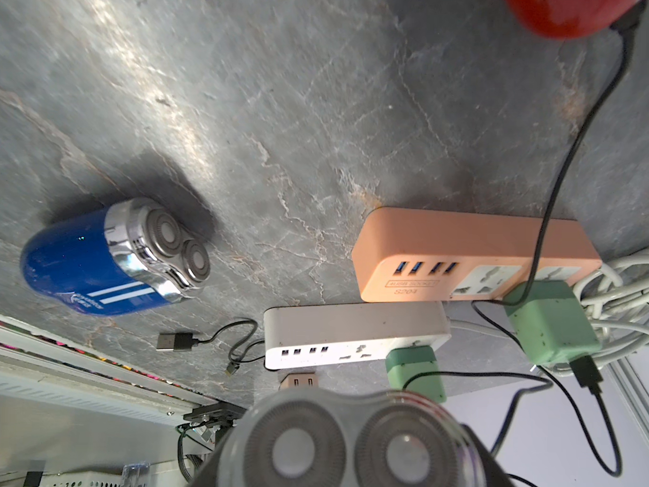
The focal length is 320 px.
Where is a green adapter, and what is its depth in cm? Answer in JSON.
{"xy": [555, 332], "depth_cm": 19.3}
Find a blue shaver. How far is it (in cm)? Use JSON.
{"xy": [115, 261], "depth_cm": 13.1}
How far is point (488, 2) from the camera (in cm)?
10.7
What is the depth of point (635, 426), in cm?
67.0
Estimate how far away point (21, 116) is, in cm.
11.3
